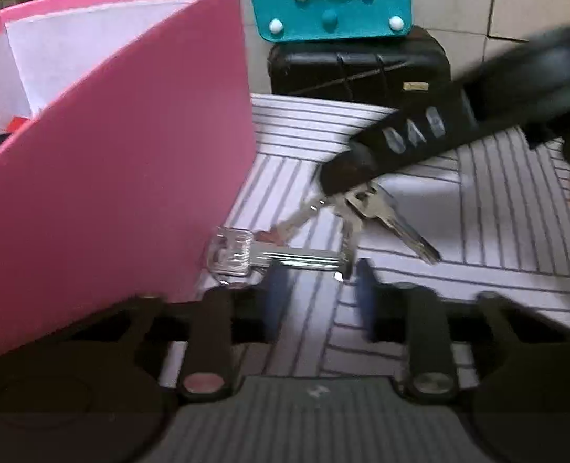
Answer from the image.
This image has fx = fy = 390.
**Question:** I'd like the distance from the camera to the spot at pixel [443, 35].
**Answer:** 78.2cm.

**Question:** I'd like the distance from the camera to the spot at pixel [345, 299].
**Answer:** 16.7cm.

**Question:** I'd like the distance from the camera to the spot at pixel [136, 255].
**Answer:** 12.5cm.

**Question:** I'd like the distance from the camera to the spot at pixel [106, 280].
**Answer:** 11.0cm.

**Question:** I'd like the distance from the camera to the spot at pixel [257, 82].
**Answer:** 93.6cm.

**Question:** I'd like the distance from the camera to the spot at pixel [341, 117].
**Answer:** 26.2cm.

